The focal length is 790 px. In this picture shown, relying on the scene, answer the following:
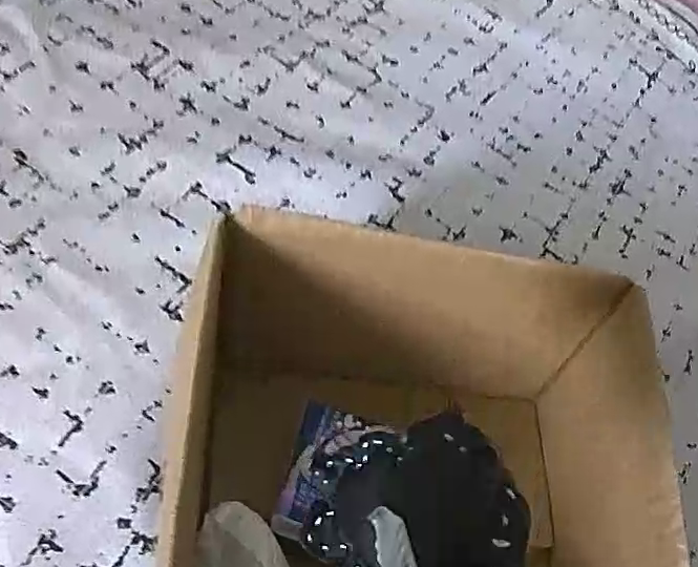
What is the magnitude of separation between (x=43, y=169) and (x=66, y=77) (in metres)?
0.061

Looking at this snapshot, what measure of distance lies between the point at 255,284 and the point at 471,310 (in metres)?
0.078

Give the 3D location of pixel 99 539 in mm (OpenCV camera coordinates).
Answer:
(-94, 90, 265)

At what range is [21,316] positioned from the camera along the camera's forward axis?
12.03 inches

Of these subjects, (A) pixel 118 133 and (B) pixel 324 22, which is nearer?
(A) pixel 118 133

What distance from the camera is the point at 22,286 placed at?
0.314 meters

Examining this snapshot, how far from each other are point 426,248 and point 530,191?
194 millimetres

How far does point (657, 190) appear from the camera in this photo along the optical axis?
473 mm

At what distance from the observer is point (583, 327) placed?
0.283 meters

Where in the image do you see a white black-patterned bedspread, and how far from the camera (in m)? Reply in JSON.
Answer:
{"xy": [138, 162], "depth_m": 0.367}

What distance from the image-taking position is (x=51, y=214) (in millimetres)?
337

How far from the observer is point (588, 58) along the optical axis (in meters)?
0.535

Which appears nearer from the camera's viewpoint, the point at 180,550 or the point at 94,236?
the point at 180,550

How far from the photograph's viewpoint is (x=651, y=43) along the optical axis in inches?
22.88

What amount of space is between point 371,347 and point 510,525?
6.72 inches

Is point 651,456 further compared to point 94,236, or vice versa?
point 94,236

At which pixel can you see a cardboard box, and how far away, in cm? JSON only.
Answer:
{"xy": [620, 412], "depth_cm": 26.1}

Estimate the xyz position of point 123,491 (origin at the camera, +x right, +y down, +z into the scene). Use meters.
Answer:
(-0.086, 0.075, 0.278)

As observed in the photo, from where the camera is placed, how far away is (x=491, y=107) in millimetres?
471
